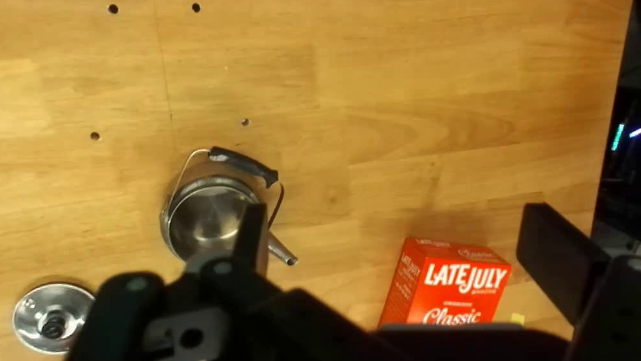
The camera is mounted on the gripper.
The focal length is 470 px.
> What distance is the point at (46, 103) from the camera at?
469 mm
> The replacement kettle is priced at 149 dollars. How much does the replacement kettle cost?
149 dollars
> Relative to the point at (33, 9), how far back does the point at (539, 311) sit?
314 mm
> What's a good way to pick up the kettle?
Grip its black handle.
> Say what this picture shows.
It shows a robot gripper's view of a wooden table holding an open metal kettle, its separate lid and a red Late July box.
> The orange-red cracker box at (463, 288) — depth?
616 mm
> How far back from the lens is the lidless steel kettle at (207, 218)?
511 mm
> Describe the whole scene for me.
A wooden tabletop with a few small holes is seen from above, with dark gripper parts in the foreground. An open metal kettle with a black handle sits on it, with a round metal lid lying to its lower left. A red Late July box stands near the bottom right.
